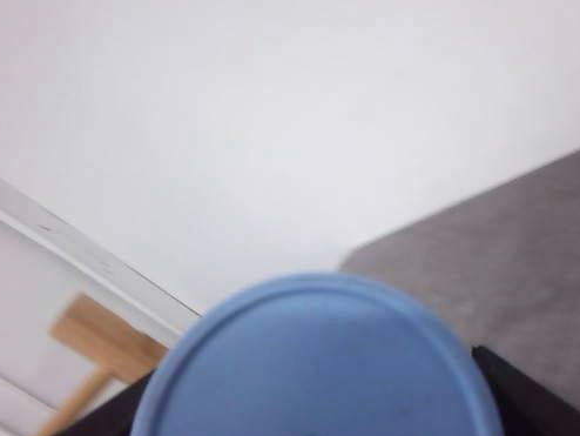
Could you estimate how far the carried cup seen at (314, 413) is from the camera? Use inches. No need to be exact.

Maybe 3 in.

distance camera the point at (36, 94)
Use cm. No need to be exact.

Roughly 133 cm from the viewpoint.

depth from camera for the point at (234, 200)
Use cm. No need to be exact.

It's 121 cm away.

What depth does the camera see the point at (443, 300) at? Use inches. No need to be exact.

Roughly 26 in from the viewpoint.

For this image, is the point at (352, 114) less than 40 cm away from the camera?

No.

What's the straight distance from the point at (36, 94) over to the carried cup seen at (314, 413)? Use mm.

My estimate is 1420 mm.

